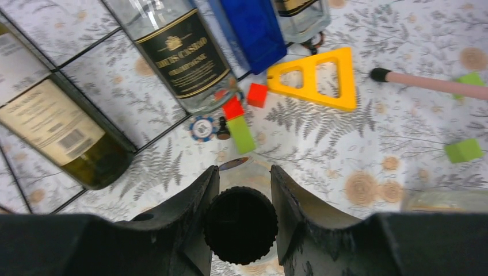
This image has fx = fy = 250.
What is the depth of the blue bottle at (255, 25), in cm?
31.5
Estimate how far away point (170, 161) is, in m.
0.36
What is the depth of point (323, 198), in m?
0.34
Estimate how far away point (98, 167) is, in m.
0.29
